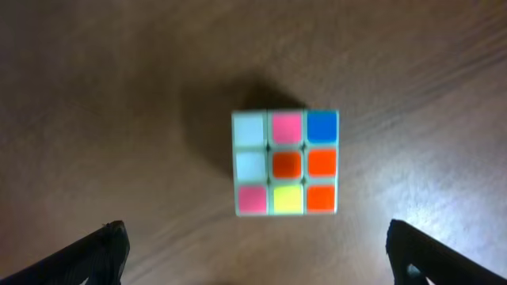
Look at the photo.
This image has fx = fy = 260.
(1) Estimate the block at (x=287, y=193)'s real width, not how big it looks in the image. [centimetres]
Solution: 1.5
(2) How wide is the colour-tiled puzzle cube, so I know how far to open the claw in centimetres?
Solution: 5.5
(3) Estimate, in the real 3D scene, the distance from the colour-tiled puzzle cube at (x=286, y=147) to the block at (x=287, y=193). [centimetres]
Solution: 2.5
